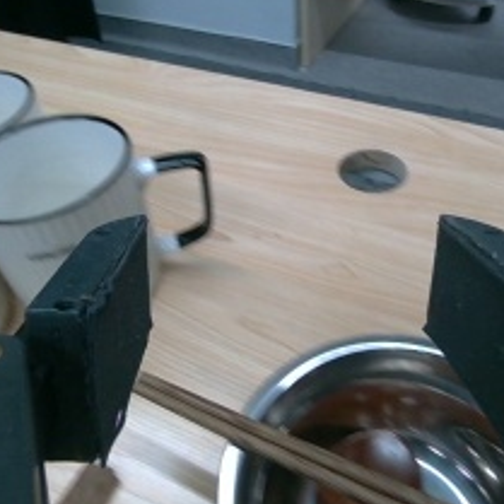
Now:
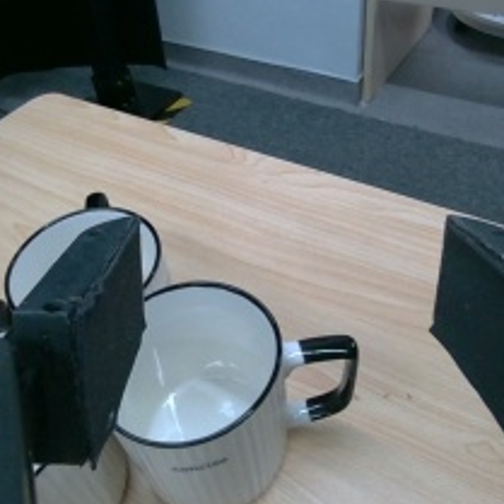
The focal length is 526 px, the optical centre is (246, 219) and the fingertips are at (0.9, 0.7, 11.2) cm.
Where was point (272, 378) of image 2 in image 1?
[116, 173]
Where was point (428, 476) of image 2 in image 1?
[285, 291]
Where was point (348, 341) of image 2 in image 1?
[198, 155]
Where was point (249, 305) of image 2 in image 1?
[107, 128]
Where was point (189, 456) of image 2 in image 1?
[38, 239]
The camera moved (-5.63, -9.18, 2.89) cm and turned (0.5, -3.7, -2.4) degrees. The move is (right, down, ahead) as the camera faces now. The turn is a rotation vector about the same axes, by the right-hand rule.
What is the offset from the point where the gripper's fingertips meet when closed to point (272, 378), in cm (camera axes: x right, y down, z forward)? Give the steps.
In image 1: (116, 173)
Lens distortion: small
With the camera's turn undone = (116, 173) rotated by (-0.5, 3.7, 2.4) degrees = (154, 174)
Disparity in y = 174 − 378 = -204 px
Pixels from centre = 174 − 219 = -45 px
Depth = (focal length × move down − pixels from centre × move ahead) ÷ disparity = (526 × (-9.18) − (-45) × 2.89) ÷ (-204) = (-4828.68 − (-130.05)) ÷ (-204) = -4698.63 ÷ (-204) = 23.0 cm
Right of the camera = (x − centre x) × depth ÷ focal length = (272 − 246) × 23.0 ÷ 526 = 1.1 cm
Down from the camera = (y − centre y) × depth ÷ focal length = (378 − 219) × 23.0 ÷ 526 = 7.0 cm
Offset = (right, down, depth) − fingertips = (1.1, 7.0, 23.0) − (0.9, 0.7, 11.2) = (0.2, 6.3, 11.8) cm
Would the fingertips close on that exact spot? no
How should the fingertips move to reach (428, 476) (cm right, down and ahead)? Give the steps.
In image 1: (285, 291)
Lens distortion: small
With the camera's turn undone = (285, 291) rotated by (-0.5, 3.7, 2.4) degrees = (316, 298)
Disparity in y = 298 − 476 = -178 px
Pixels from centre = 298 − 219 = 79 px
Depth = (focal length × move down − pixels from centre × move ahead) ÷ disparity = (526 × (-9.18) − 79 × 2.89) ÷ (-178) = (-4828.68 − 228.31) ÷ (-178) = -5056.99 ÷ (-178) = 28.4 cm
Right of the camera = (x − centre x) × depth ÷ focal length = (428 − 246) × 28.4 ÷ 526 = 9.8 cm
Down from the camera = (y − centre y) × depth ÷ focal length = (476 − 219) × 28.4 ÷ 526 = 13.9 cm
Offset = (right, down, depth) − fingertips = (9.8, 13.9, 28.4) − (0.9, 0.7, 11.2) = (8.9, 13.2, 17.2) cm
Would the fingertips close on that exact spot? no
